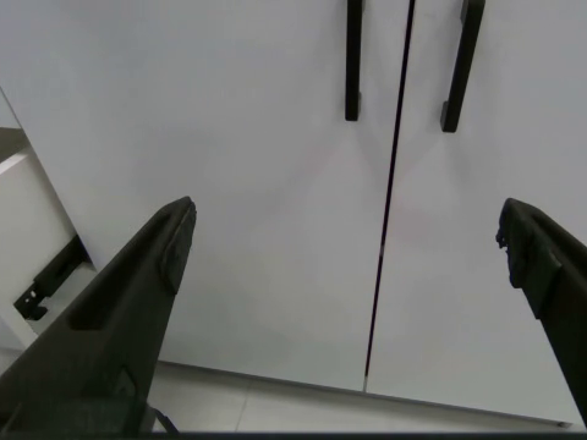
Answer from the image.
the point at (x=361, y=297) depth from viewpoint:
49.8 centimeters
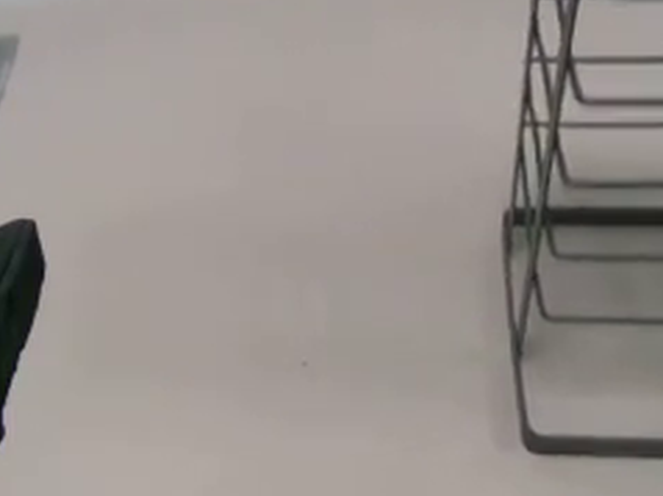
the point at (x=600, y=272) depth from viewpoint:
43.0 centimeters
